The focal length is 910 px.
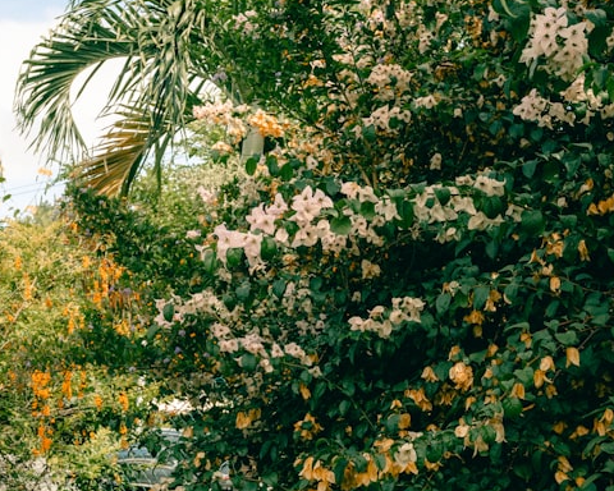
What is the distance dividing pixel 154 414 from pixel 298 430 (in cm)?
213

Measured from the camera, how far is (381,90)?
364 cm

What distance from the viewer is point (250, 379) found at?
3.54 meters

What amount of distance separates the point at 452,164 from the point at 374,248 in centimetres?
46

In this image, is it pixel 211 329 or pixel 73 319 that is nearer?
pixel 211 329

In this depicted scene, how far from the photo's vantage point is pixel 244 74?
15.6 feet

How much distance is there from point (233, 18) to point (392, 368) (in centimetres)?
245

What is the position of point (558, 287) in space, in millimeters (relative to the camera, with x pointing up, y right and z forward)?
(-124, 720, 2763)

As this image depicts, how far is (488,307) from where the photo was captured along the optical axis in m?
2.93

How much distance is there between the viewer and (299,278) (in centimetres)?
354

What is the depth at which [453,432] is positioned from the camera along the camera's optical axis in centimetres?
264

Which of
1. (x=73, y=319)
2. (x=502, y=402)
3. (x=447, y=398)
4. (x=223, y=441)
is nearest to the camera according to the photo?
(x=502, y=402)

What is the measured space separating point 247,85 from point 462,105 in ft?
5.73

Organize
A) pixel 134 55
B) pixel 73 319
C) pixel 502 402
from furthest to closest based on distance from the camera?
pixel 134 55
pixel 73 319
pixel 502 402

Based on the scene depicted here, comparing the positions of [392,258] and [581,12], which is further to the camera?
[392,258]

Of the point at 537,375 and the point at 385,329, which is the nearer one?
the point at 537,375

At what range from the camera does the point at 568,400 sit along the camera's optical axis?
112 inches

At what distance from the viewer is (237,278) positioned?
12.8ft

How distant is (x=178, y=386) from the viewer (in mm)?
5173

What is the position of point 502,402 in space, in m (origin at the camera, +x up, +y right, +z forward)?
(-0.43, 0.53, 2.56)

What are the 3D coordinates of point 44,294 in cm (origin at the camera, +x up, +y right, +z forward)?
(-31, -169, 567)

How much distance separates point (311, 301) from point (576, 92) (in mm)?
1164

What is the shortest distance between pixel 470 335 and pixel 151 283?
2562 mm
